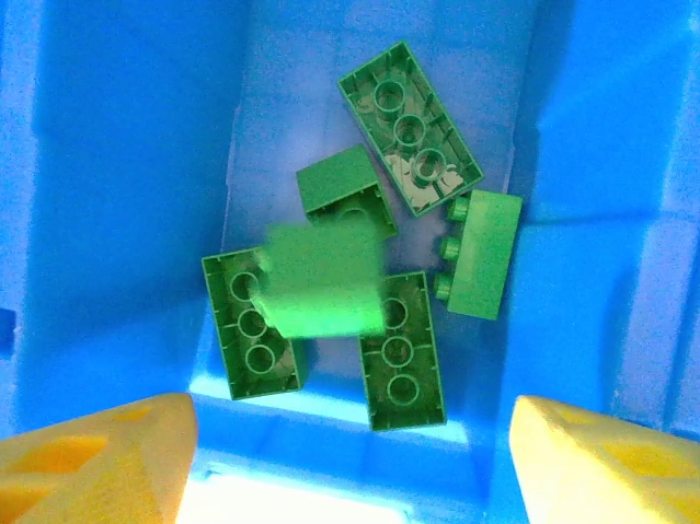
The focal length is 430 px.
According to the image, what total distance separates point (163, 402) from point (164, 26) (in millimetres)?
117

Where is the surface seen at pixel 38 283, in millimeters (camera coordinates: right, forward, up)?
(-74, 101, -5)

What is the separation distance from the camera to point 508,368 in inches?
6.00

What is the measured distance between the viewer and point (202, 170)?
6.89 inches

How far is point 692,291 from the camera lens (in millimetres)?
85

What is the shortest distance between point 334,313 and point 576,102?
102mm

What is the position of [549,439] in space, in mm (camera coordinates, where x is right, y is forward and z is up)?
(36, 78, -32)

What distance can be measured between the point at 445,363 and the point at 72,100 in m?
0.169

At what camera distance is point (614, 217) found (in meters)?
0.100

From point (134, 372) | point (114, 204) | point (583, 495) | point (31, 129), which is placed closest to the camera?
point (583, 495)

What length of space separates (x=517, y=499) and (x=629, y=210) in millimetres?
89

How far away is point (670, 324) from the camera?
0.282ft

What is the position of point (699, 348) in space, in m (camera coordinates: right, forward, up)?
(0.070, 0.086, -0.017)

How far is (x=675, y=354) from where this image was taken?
8.6 centimetres

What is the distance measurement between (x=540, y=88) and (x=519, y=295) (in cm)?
8.1

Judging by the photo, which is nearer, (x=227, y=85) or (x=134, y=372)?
(x=134, y=372)

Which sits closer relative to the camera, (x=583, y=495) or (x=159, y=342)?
(x=583, y=495)

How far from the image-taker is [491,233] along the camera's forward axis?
0.162m

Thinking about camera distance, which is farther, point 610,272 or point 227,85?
point 227,85

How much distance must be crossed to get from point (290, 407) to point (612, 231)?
157mm

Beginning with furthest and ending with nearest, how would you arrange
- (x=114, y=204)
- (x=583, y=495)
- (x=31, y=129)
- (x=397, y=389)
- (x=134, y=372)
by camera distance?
(x=397, y=389) → (x=134, y=372) → (x=114, y=204) → (x=31, y=129) → (x=583, y=495)

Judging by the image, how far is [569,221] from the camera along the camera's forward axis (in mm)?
124

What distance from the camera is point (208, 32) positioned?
0.535 feet
